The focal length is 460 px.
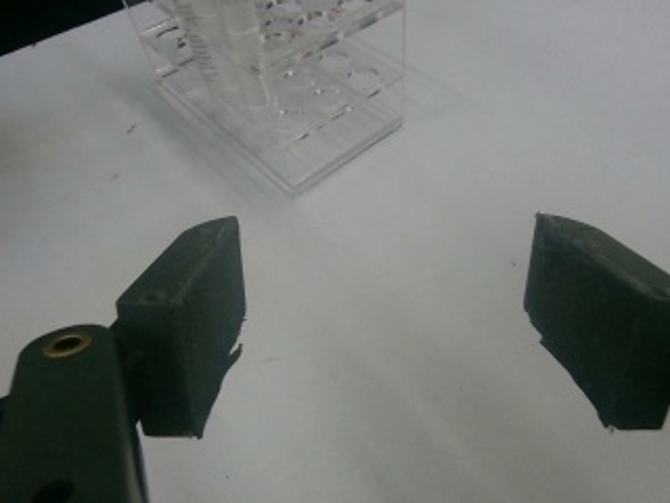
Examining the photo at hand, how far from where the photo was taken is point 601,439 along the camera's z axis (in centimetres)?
15.2

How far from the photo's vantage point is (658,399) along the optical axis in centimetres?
7.4

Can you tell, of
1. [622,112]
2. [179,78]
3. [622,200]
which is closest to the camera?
[622,200]

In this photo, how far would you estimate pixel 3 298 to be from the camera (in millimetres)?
216

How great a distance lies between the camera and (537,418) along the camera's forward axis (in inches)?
6.27

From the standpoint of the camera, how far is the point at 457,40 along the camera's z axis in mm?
305

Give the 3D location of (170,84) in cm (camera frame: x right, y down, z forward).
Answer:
(-10.8, -10.9, 30.2)

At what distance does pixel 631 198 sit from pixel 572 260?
0.162 metres

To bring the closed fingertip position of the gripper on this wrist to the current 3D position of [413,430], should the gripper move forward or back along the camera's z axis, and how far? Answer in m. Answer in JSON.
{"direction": "forward", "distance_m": 0.050}

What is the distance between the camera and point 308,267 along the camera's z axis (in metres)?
0.208

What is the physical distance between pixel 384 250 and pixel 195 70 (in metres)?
0.184

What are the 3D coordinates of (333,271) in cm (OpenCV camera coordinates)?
(0.0, 0.9, 20.5)

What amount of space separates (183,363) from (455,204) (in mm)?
174

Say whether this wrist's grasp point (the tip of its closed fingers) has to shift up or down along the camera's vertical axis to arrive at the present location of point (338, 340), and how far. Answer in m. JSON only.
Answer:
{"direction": "down", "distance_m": 0.028}

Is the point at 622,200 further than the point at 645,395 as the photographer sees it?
Yes

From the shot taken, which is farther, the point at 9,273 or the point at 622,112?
the point at 622,112

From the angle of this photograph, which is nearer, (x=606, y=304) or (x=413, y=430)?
(x=606, y=304)

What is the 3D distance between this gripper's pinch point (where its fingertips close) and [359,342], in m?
0.077

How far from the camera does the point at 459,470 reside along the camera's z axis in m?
0.152

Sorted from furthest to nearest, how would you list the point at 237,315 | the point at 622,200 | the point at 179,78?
the point at 179,78 > the point at 622,200 > the point at 237,315

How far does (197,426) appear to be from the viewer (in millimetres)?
78

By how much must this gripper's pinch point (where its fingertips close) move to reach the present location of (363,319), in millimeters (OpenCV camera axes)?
(-1, 20, 78)

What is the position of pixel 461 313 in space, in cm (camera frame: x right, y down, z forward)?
(5.3, 2.6, 18.7)

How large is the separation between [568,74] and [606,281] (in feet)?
0.805

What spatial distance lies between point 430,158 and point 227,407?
0.518 ft

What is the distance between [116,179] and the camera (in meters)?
0.256

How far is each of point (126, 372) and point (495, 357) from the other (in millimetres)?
142
